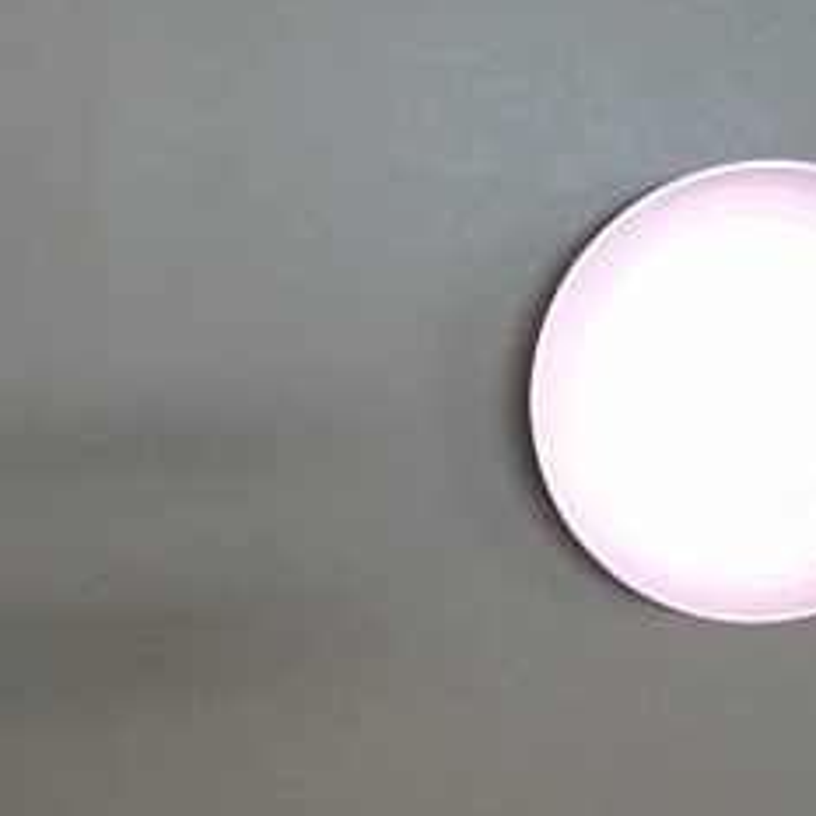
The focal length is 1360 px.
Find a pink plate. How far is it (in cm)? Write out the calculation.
Location: (765, 355)
Edges: (761, 162), (761, 621)
Apparent span = 621 - 162 = 459 px
Real span ≈ 19.5 cm
Depth = focal length * real span / apparent span = 1360 * 19.5 / 459 = 57.8 cm
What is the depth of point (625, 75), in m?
0.575
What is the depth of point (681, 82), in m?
0.575
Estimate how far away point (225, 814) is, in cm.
62.1
